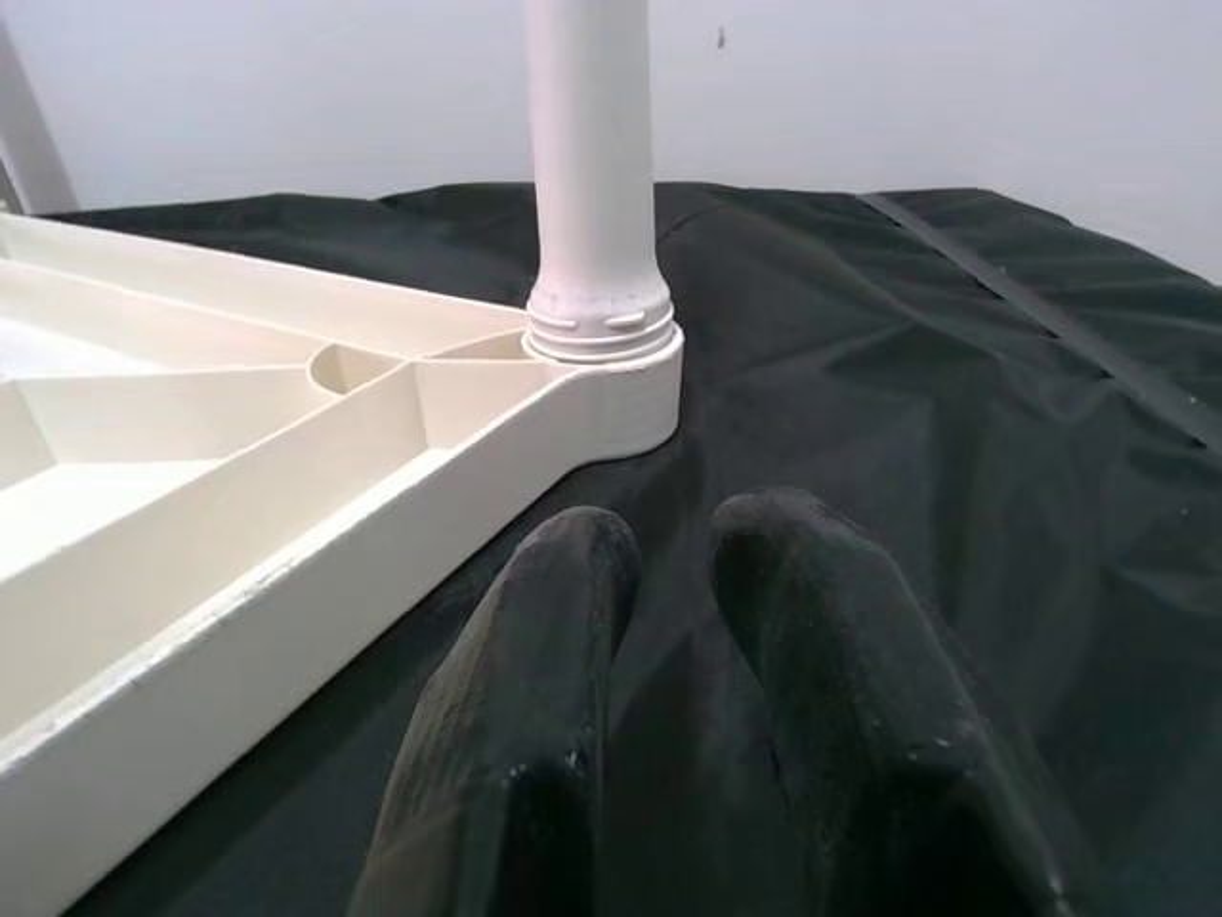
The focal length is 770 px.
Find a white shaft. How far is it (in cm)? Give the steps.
Pixel: (600, 300)
Opposite edges: (537, 181), (652, 181)
Size in the image = 652 - 537 = 115 px
True size ≈ 3.2 cm
Distance = focal length × true size / size in the image = 770 × 3.2 / 115 = 21.4 cm
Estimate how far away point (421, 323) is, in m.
0.27
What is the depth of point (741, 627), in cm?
9.3
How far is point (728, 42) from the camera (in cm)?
48.1
